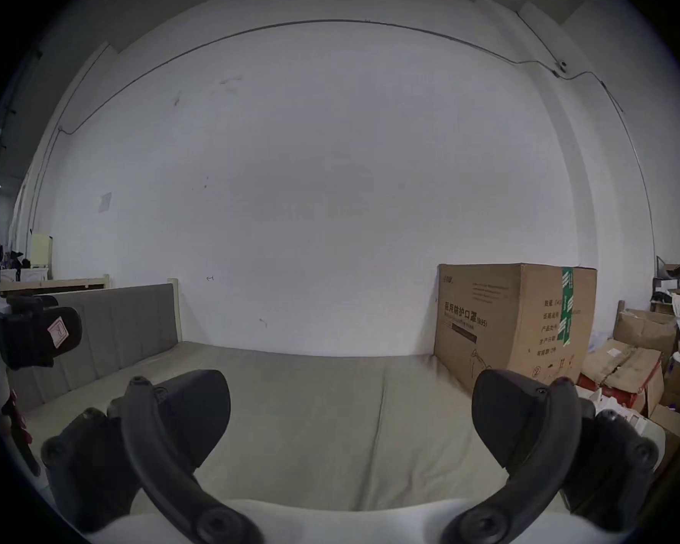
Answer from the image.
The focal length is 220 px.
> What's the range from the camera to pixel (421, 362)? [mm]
979 mm
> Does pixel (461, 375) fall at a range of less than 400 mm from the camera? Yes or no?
no
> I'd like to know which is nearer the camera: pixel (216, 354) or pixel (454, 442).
pixel (454, 442)
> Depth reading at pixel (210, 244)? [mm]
1098 mm
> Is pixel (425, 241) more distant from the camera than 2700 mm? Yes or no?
no
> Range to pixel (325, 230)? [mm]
1082 mm
